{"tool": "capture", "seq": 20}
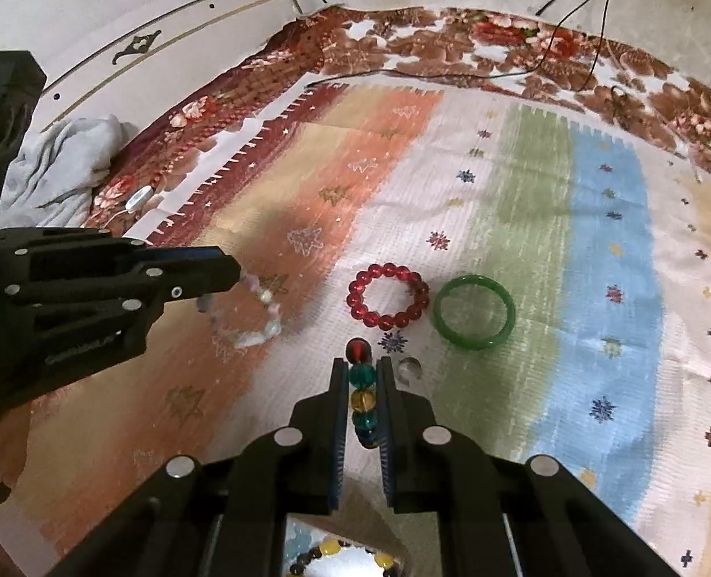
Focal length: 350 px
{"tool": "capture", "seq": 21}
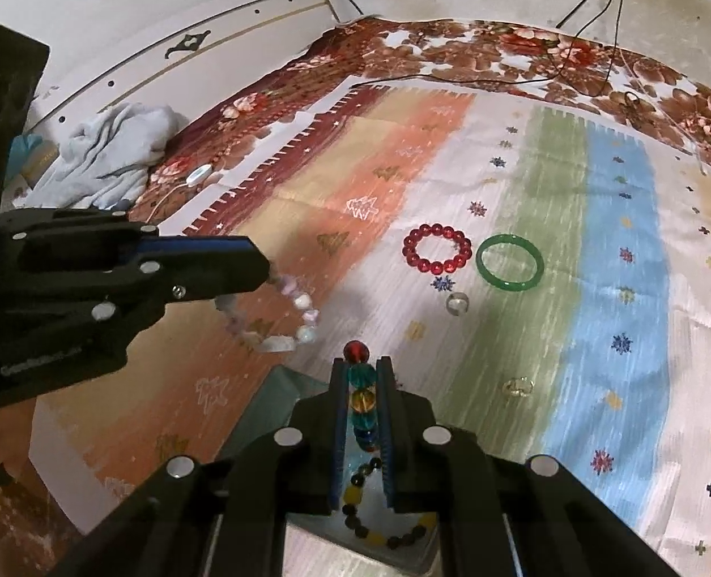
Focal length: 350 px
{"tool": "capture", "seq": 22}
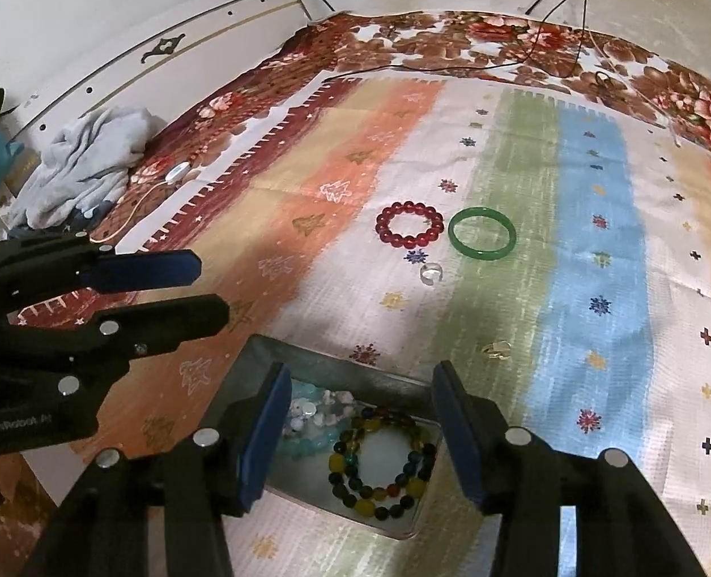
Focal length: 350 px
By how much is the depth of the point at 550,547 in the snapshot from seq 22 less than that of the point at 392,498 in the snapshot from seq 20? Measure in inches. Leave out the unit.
1.0
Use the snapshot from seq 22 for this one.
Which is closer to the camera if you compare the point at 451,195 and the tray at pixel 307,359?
tray at pixel 307,359
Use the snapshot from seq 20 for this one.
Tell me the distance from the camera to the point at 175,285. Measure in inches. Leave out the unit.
5.2
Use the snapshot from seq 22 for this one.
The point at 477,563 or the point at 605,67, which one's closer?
point at 477,563
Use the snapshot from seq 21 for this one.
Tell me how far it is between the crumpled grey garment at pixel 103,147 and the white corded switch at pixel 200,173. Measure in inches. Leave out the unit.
8.9
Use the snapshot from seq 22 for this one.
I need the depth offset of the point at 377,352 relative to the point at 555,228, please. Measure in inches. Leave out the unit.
-1.9
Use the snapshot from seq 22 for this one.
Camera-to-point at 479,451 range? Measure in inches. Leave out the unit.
2.9
